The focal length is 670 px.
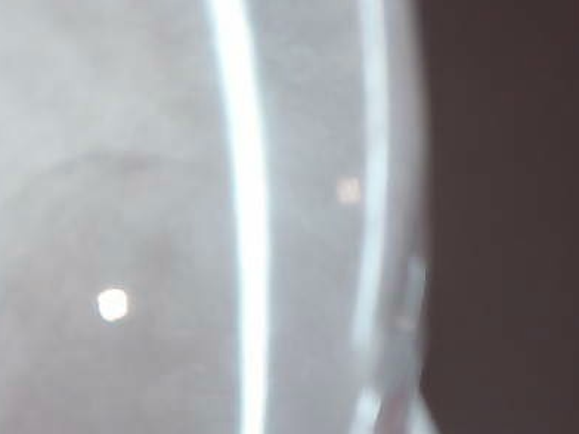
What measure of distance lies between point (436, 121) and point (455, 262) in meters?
0.09

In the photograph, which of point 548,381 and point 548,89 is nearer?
point 548,89

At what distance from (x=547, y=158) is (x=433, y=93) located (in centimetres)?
7.3

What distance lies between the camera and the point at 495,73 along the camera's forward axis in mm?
380

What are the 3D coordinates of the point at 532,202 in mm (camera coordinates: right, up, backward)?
(141, 8, -403)

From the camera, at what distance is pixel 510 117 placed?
38.7 cm

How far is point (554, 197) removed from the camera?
397mm

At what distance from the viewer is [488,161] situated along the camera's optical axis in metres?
0.40

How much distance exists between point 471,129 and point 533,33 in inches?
2.39

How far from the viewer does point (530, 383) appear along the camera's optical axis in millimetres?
455

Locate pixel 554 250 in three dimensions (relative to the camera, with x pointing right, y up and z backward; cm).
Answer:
(15.7, -2.0, -41.0)

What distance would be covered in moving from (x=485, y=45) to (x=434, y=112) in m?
0.05

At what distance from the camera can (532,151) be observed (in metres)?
0.39

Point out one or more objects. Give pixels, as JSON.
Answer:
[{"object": "bottle", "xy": [67, 250]}]

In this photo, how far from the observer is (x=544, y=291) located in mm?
424

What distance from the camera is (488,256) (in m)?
0.43
